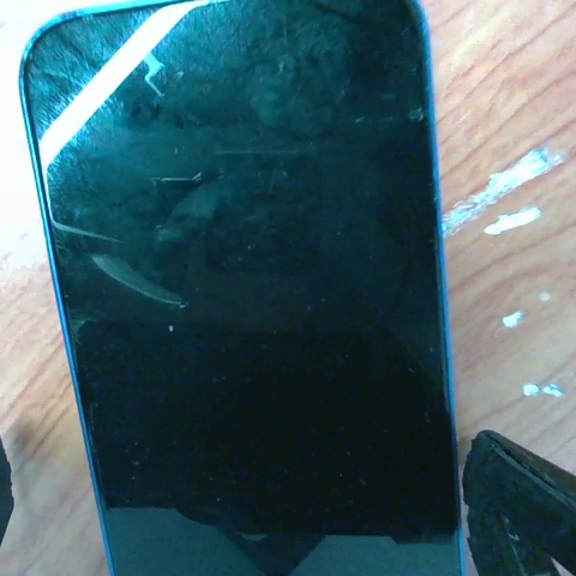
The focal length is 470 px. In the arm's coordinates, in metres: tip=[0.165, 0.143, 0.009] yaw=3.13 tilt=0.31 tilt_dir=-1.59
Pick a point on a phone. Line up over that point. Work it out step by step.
Phone: at (234, 150)
Where the gripper would land: (234, 445)
Offset right in the image ≈ 0.000 m
Offset up in the image ≈ 0.057 m
Image right, in the arm's axes = (cos(yaw), sin(yaw)) = (cos(3.13), sin(3.13)) = (-1.000, 0.012)
Image up, in the arm's axes = (-sin(yaw), cos(yaw)) = (-0.012, -1.000)
Move = offset right * image right + offset up * image up = 0.000 * (-1.000, 0.012) + 0.057 * (-0.012, -1.000) = (-0.001, -0.057) m
New position = tip + move = (0.165, 0.143) + (-0.001, -0.057) = (0.164, 0.086) m
Distance to move = sqrt((-0.001)^2 + (-0.057)^2) = 0.057 m
Lined up to begin with (within 0.02 m)? 0.057 >= 0.02, so no
